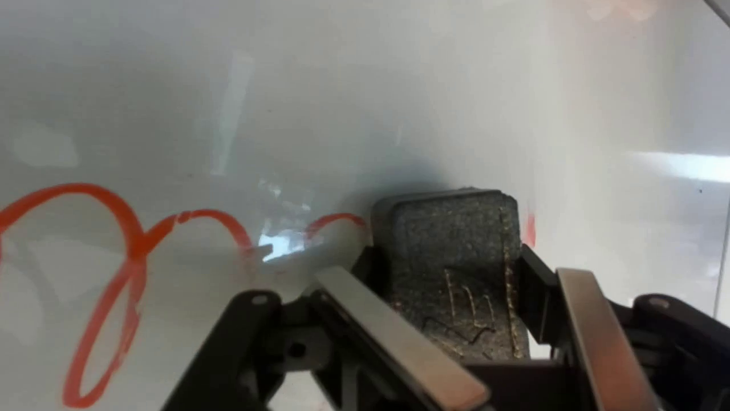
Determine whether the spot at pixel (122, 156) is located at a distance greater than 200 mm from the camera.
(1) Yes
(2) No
2
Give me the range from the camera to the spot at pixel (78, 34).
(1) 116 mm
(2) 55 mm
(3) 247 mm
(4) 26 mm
1
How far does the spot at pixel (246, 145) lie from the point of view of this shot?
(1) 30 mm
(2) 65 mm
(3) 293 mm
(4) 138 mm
4
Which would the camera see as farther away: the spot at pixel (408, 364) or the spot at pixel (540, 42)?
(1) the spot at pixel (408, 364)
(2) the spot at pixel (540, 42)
2
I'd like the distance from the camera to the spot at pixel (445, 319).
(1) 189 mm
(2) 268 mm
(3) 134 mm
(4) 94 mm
3
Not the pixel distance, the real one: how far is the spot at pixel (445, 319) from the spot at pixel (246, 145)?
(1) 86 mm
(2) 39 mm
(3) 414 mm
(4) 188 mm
1
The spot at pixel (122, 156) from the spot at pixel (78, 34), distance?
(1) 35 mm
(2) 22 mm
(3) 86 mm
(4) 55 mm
1
